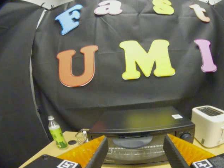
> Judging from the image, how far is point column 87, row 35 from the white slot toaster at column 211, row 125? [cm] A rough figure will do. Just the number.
95
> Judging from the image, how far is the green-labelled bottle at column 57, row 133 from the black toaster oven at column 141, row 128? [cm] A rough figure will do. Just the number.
39
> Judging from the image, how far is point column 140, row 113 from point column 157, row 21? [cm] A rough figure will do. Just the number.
79
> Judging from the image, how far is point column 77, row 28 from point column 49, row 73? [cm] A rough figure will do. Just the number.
46
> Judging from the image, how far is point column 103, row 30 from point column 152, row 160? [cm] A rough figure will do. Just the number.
91
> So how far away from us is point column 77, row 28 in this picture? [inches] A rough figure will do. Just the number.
32
